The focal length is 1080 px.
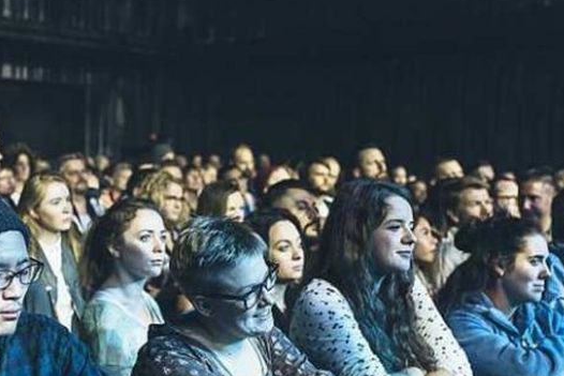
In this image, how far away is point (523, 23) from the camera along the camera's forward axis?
15.5 meters

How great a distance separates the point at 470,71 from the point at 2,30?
752 centimetres

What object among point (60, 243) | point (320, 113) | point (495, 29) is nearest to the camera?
point (60, 243)

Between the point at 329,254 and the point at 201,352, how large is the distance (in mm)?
927

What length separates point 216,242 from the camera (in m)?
2.76

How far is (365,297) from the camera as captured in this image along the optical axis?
3444 millimetres

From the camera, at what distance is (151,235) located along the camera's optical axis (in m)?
4.07

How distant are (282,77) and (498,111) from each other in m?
4.49

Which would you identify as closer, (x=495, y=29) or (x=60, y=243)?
(x=60, y=243)

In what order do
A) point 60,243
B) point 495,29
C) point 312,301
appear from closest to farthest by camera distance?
point 312,301
point 60,243
point 495,29

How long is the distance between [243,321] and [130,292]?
1379 millimetres

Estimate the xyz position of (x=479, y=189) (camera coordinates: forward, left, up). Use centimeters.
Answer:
(620, -112, -1)

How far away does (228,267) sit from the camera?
2730mm

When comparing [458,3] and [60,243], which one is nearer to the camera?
[60,243]

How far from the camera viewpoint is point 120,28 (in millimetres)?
19299

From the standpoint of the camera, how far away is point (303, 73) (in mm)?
19220

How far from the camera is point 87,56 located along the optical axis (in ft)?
63.6

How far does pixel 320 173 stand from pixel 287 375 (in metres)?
6.36

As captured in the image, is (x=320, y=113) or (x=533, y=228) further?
(x=320, y=113)

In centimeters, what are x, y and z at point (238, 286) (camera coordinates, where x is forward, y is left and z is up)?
(272, 11, -25)

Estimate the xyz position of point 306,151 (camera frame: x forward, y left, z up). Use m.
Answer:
(19.22, -0.43, 0.65)

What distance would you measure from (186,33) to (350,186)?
1678 centimetres

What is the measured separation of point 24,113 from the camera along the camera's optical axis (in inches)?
743
